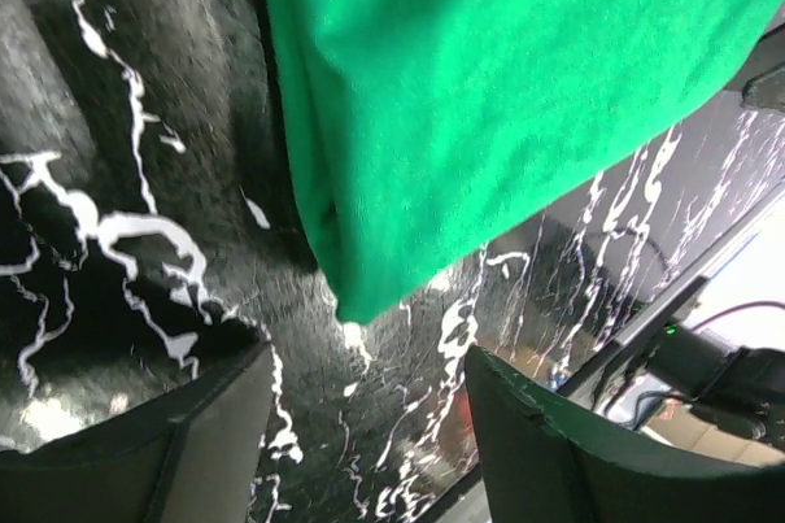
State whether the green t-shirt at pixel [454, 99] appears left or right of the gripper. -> right
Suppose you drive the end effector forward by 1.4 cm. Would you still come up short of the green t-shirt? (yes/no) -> yes
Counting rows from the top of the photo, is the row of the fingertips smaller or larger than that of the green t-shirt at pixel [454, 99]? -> larger
